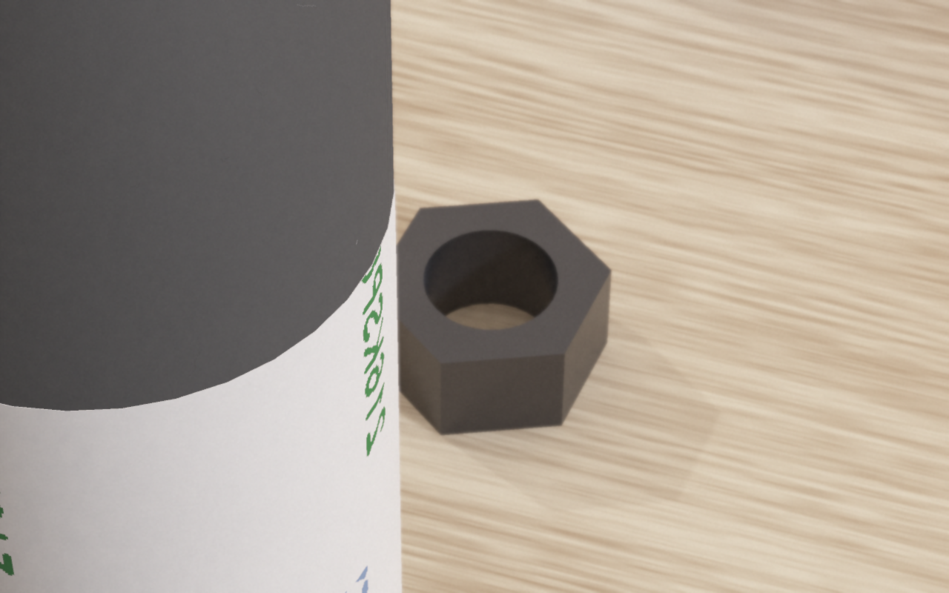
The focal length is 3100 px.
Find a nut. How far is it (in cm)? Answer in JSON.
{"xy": [506, 273], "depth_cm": 58.0}
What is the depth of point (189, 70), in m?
0.344
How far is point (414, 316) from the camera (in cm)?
55.8
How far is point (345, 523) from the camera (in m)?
0.416
